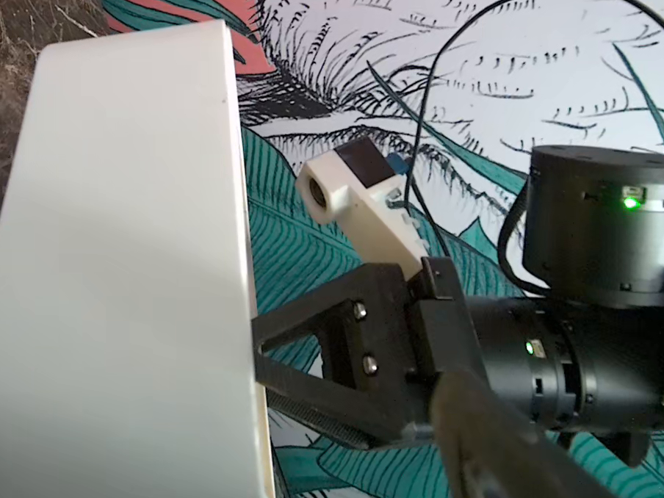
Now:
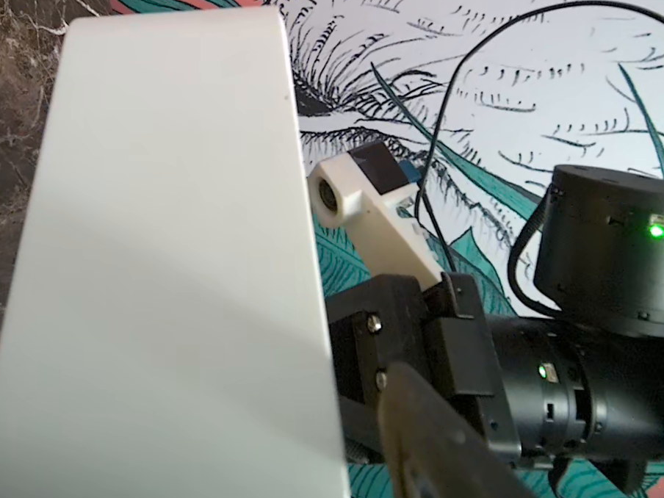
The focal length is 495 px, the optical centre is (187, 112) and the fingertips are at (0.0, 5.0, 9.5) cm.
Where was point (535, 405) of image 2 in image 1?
[523, 380]
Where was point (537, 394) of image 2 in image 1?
[524, 369]
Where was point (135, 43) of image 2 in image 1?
[98, 62]
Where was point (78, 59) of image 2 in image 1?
[47, 80]
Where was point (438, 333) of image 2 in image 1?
[419, 315]
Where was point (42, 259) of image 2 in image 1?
[15, 262]
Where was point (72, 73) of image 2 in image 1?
[40, 94]
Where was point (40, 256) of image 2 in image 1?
[12, 260]
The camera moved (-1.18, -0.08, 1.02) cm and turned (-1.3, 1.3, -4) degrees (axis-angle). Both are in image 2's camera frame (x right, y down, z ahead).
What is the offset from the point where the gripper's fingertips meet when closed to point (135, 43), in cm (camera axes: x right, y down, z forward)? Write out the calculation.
Match in image 1: (98, 62)
Lens distortion: small
Without the rotation = (98, 62) rotated by (1.3, -1.3, 4) degrees = (90, 44)
Shift in x = 90 - 135 = -45 px
Pixels from centre = 90 - 187 = -97 px
Depth = (focal length · move right - pixels from centre · move ahead) / shift = (495 · (-1.18) - (-97) · 1.02) / (-45) = (-584.1 - (-98.94)) / (-45) = -485.16 / (-45) = 10.8 cm
Right of the camera = (x - centre x) · depth / focal length = (135 - 187) · 10.8 / 495 = -1.1 cm
Down from the camera = (y - centre y) · depth / focal length = (43 - 112) · 10.8 / 495 = -1.5 cm
From the fingertips = (right, down, depth) - fingertips = (-1.1, -1.5, 10.8) - (0.0, 5.0, 9.5) = (-1.1, -6.5, 1.3) cm
Between the fingers? no
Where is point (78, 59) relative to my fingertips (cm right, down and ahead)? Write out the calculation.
Match in image 1: (47, 80)
Lens distortion: small
Without the rotation = (47, 80) rotated by (1.3, -1.3, 4) degrees = (38, 58)
Shift in x = 38 - 78 = -40 px
Pixels from centre = 38 - 187 = -149 px
Depth = (focal length · move right - pixels from centre · move ahead) / shift = (495 · (-1.18) - (-149) · 1.02) / (-40) = (-584.1 - (-151.98)) / (-40) = -432.12 / (-40) = 10.8 cm
Right of the camera = (x - centre x) · depth / focal length = (78 - 187) · 10.8 / 495 = -2.4 cm
Down from the camera = (y - centre y) · depth / focal length = (59 - 112) · 10.8 / 495 = -1.2 cm
From the fingertips = (right, down, depth) - fingertips = (-2.4, -1.2, 10.8) - (0.0, 5.0, 9.5) = (-2.4, -6.2, 1.3) cm
Between the fingers? no
